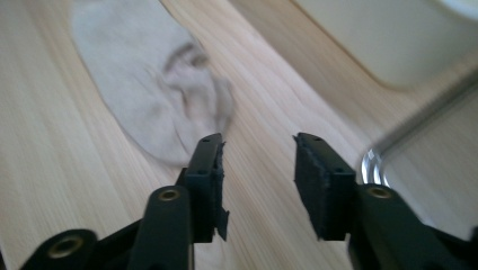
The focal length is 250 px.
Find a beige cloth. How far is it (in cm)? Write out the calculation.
Location: (166, 98)
Edge pixels: (104, 101), (191, 37)
Size in the image = √((191 - 104)² + (101 - 37)²) = 108 px
Actual size ≈ 8.9 cm
Depth = focal length × actual size / size in the image = 250 × 8.9 / 108 = 20.6 cm
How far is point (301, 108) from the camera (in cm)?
18.1
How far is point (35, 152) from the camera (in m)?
0.186
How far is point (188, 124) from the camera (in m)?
0.184
